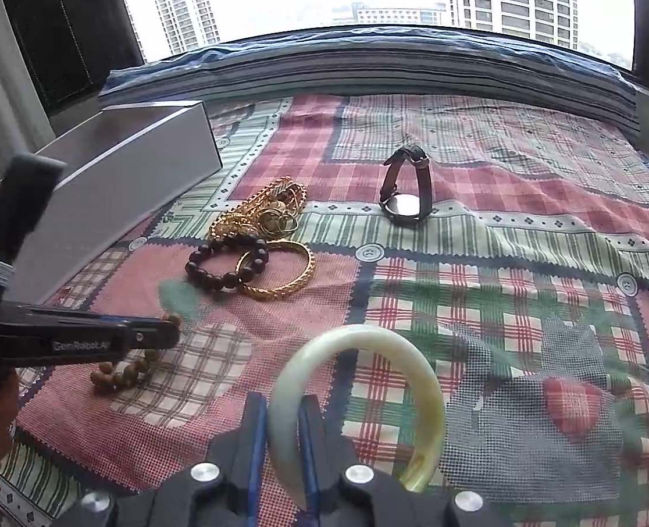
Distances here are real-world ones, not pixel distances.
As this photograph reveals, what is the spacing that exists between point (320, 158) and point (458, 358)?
313 millimetres

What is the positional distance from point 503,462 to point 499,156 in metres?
0.374

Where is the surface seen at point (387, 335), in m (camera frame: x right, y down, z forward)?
(0.026, 0.029, 0.143)

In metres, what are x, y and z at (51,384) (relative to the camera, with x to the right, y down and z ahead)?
(-0.227, 0.096, 0.222)

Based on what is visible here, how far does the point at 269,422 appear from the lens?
4.34 inches

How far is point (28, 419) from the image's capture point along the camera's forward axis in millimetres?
187

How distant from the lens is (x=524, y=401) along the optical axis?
18.2 cm

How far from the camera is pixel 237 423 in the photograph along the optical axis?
0.187 m

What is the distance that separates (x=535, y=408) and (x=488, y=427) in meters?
0.035

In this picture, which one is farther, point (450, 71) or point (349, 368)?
point (450, 71)

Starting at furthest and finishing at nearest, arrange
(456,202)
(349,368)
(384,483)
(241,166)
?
(241,166) → (456,202) → (349,368) → (384,483)

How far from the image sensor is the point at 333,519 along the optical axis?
0.063 metres

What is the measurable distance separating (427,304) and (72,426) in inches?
10.70

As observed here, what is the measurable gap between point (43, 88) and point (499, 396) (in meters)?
1.420

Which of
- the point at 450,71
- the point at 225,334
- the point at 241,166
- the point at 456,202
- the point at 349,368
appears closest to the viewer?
the point at 349,368

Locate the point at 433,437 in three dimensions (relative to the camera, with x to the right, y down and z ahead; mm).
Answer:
(47, 70, 131)

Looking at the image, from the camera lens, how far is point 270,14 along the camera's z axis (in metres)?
0.693

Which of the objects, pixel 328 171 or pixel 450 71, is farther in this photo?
pixel 450 71

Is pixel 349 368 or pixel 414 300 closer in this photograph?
pixel 349 368

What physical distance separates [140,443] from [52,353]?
0.096 m

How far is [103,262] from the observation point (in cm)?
34.0

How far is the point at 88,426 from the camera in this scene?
18.9 cm

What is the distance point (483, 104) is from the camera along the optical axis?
0.520 metres
